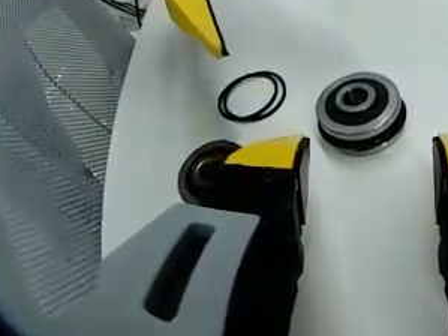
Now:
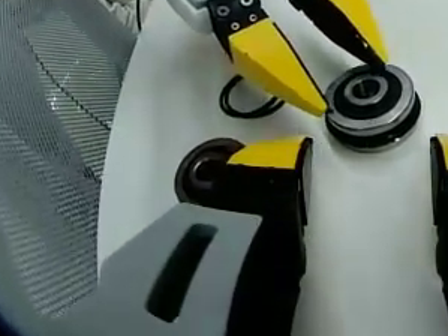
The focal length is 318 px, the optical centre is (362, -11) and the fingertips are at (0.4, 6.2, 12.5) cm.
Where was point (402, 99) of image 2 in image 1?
[389, 106]
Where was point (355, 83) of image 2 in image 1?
[345, 91]
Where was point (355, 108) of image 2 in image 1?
[345, 115]
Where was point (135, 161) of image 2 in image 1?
[136, 162]
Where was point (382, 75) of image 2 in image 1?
[371, 84]
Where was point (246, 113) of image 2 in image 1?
[243, 117]
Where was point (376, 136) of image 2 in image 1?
[365, 140]
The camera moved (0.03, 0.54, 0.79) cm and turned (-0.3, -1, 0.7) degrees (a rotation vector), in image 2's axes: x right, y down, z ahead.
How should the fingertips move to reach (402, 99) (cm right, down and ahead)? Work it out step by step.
Same point in image 1: (389, 106)
Lens distortion: small
Without the rotation = (389, 106) rotated by (0.3, 1, -0.7) degrees = (396, 104)
Disparity in x = 396 − 402 = -6 px, too small to triangulate
Depth ≈ 13.1 cm
Right of the camera ≈ 1.7 cm
Down from the camera ≈ 4.8 cm
Offset = (right, down, depth) − fingertips = (1.7, 4.8, 13.1) − (0.4, 6.2, 12.5) = (1.3, -1.4, 0.6) cm
Between the fingers? maybe
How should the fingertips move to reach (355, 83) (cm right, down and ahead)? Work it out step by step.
Same point in image 1: (345, 91)
Lens distortion: small
Without the rotation = (345, 91) rotated by (0.3, 1, -0.7) degrees = (352, 89)
Disparity in y = 89 − 83 = 6 px, too small to triangulate
Depth ≈ 14.4 cm
Right of the camera = (x − centre x) × depth / focal length = (355 − 362) × 14.4 / 318 = -0.3 cm
Down from the camera = (y − centre y) × depth / focal length = (83 − (-11)) × 14.4 / 318 = 4.3 cm
Offset = (right, down, depth) − fingertips = (-0.3, 4.3, 14.4) − (0.4, 6.2, 12.5) = (-0.7, -1.9, 1.9) cm
Between the fingers? no
